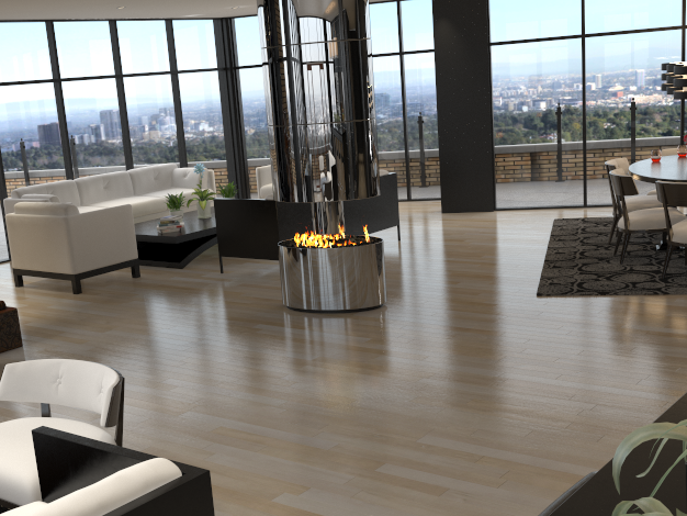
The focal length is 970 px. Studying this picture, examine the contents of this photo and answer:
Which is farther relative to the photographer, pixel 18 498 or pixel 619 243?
pixel 619 243

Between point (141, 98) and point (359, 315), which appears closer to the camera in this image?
point (359, 315)

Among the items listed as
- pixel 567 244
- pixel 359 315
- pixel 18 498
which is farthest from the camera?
pixel 567 244

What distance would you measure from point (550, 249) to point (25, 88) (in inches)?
250

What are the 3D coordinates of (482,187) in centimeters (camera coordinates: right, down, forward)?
(173, -88, 1226)

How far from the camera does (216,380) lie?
615 centimetres

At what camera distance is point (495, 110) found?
39.9 ft

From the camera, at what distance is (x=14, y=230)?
9483 millimetres

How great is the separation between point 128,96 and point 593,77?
5835 mm

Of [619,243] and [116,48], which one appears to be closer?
[619,243]

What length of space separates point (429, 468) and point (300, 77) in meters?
3.71

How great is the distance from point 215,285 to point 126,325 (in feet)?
4.68

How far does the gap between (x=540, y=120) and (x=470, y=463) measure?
8.11m

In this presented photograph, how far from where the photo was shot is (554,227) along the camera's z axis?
10729 mm

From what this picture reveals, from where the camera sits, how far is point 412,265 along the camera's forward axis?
9.35m

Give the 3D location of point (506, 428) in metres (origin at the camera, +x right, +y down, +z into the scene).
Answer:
(0.84, 0.88, 5.01)

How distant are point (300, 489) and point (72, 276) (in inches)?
209

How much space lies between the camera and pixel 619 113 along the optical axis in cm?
1179

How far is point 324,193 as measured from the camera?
24.5 ft

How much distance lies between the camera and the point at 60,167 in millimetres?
11862

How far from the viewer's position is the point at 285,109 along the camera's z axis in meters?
7.46

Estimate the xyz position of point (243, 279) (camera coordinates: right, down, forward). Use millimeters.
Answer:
(-965, 207, 9253)

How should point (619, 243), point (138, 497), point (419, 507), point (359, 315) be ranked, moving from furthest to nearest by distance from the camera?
1. point (619, 243)
2. point (359, 315)
3. point (419, 507)
4. point (138, 497)
